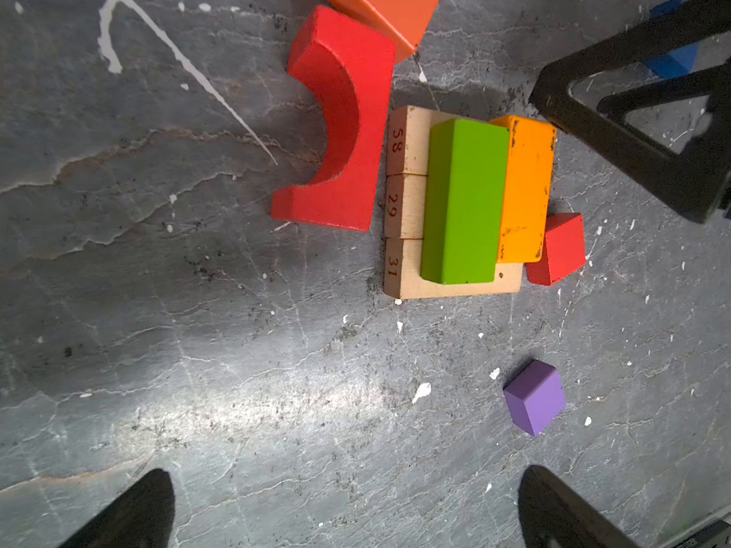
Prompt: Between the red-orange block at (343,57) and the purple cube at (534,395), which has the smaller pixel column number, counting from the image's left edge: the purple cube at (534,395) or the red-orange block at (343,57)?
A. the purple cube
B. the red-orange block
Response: B

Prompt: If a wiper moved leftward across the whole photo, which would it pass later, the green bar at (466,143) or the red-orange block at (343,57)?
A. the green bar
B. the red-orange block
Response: B

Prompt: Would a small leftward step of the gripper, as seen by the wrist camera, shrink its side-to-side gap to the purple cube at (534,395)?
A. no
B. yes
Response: A

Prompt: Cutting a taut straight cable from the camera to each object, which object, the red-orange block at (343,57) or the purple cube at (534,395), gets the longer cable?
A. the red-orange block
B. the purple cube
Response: B

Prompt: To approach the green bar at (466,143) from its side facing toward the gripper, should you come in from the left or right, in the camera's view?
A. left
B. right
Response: A

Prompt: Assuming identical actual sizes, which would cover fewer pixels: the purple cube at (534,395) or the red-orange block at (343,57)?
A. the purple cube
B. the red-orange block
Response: A

